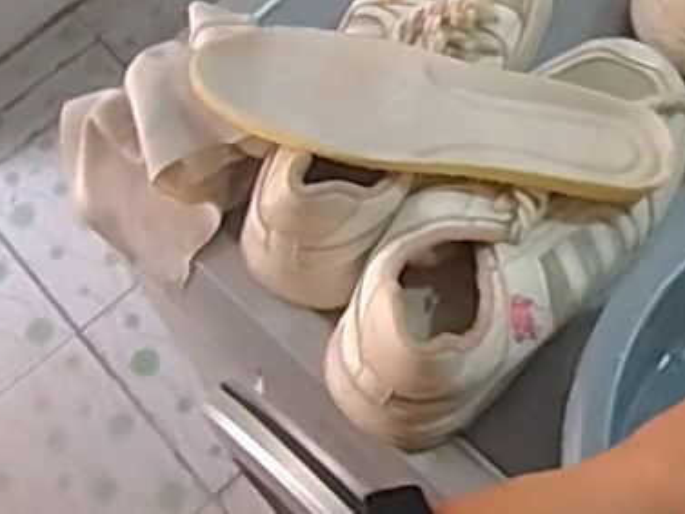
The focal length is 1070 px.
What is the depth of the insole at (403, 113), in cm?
54.0
